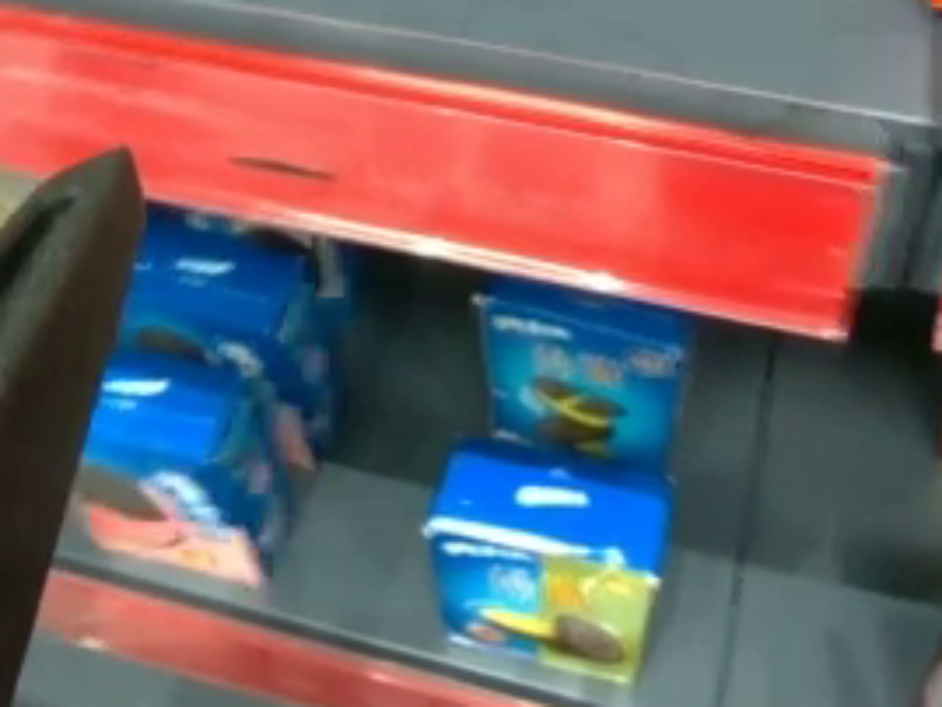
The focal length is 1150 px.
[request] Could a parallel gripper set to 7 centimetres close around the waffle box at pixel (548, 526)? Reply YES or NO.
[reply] NO.
